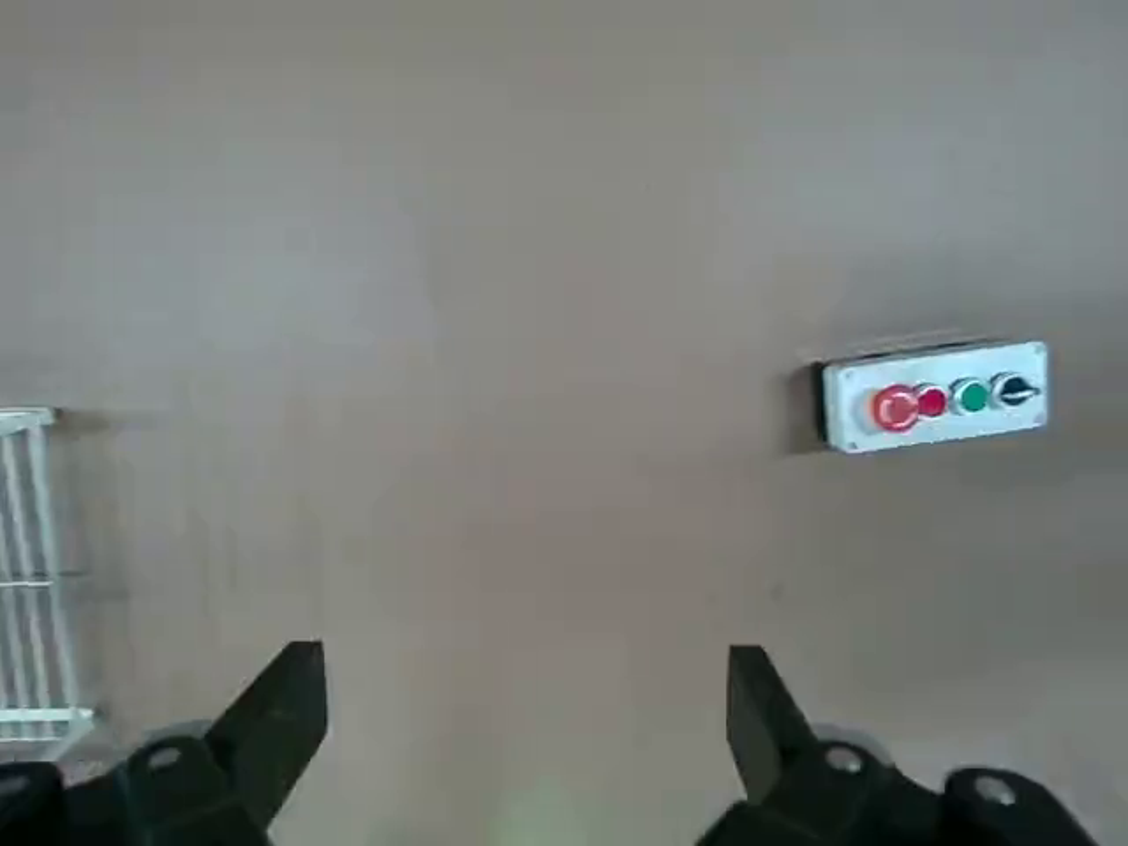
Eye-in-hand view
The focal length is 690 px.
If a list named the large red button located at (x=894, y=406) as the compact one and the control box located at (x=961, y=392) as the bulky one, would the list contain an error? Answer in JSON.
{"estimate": "no"}
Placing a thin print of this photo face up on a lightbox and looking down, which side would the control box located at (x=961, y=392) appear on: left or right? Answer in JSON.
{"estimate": "right"}
